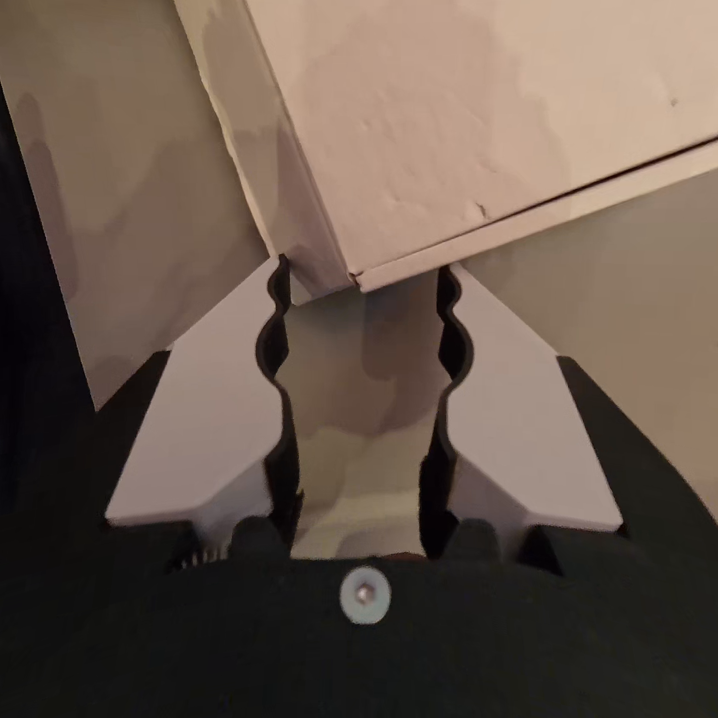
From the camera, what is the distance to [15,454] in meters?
0.219

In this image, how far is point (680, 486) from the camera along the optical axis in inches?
2.69

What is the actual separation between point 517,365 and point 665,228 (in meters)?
0.108

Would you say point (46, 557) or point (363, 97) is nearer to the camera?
point (46, 557)

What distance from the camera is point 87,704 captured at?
4.7 cm

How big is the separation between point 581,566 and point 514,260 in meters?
0.121

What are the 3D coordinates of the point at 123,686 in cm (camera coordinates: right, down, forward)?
(-2.3, 3.2, 4.8)

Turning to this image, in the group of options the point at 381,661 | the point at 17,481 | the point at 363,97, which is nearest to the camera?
the point at 381,661

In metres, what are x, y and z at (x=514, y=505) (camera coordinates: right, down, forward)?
(0.023, 0.021, 0.067)

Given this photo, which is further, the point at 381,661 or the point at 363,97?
the point at 363,97

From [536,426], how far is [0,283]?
0.229 m

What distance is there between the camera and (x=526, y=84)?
0.095m

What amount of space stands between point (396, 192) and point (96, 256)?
146 millimetres

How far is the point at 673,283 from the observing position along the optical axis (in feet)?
0.496

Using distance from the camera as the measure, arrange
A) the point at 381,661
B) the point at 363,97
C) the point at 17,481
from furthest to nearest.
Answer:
the point at 17,481, the point at 363,97, the point at 381,661

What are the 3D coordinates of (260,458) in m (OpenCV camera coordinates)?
(-0.016, 0.015, 0.073)

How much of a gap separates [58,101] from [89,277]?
75 millimetres

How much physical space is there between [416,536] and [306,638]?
15.2cm

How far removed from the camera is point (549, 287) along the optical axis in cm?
15.8

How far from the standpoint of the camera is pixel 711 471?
167 mm

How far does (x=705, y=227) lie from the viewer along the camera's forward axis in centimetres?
14.4

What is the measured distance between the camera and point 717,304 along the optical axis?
151 mm
